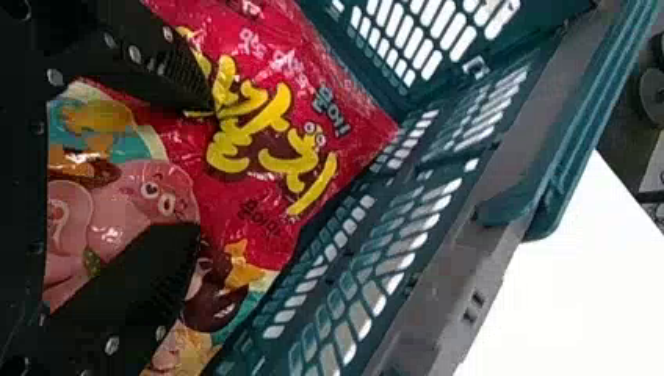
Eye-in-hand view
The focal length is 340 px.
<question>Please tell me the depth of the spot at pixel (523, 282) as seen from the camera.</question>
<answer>30.5 cm from the camera.</answer>
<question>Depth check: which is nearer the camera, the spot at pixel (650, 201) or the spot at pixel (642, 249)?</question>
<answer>It's the spot at pixel (642, 249).</answer>
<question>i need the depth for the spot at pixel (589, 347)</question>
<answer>I'd estimate 33.1 cm.</answer>
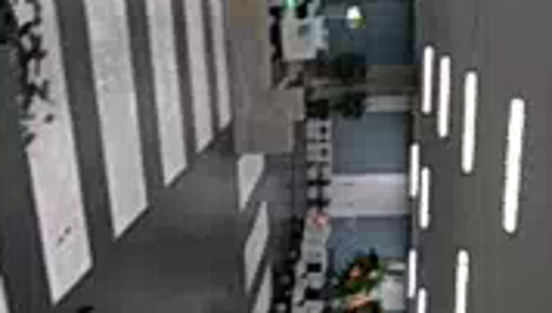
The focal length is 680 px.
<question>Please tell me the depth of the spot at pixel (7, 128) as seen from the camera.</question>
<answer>222.6 cm from the camera.</answer>
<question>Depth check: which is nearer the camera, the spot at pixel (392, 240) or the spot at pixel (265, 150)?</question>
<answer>It's the spot at pixel (265, 150).</answer>
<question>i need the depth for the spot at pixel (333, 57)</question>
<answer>I'd estimate 1359.2 cm.</answer>
